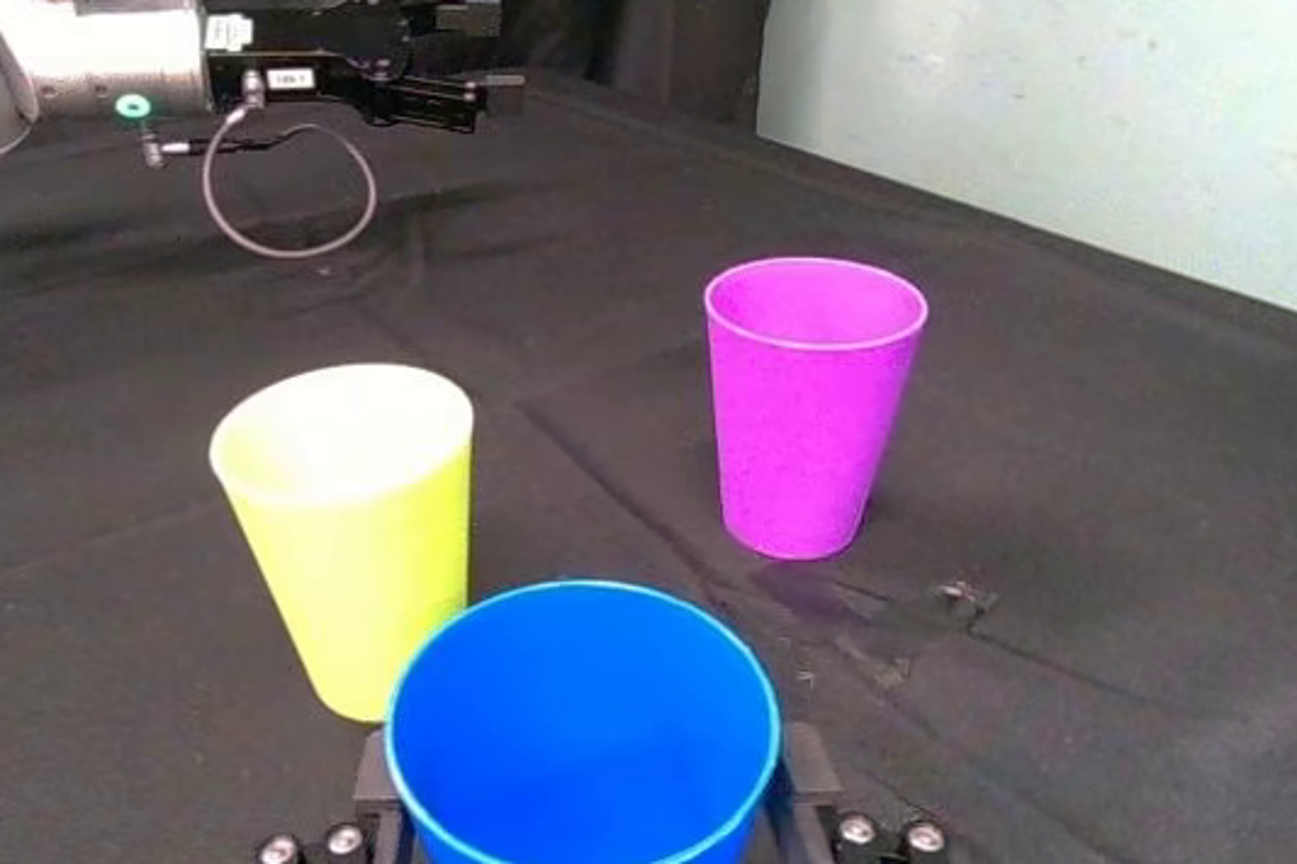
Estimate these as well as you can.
What's the range from the camera to the yellow-green cup located at (351, 519)?
[A] 46.3 centimetres
[B] 31.2 centimetres
[C] 21.1 centimetres

C

What's the range from the camera to the purple cup located at (816, 405)?
[A] 5.8 centimetres
[B] 26.6 centimetres
[C] 2.7 centimetres
[D] 12.4 centimetres

B

What's the range from the camera to the blue cup located at (580, 775)?
[A] 18.9 centimetres
[B] 12.0 centimetres
[C] 7.7 centimetres

A

What's the span of the purple cup located at (816, 405) along its longest direction?
[A] 9.5 centimetres
[B] 4.6 centimetres

A

check: width of the purple cup located at (816, 405) < 2.2 centimetres?
[A] Yes
[B] No

B

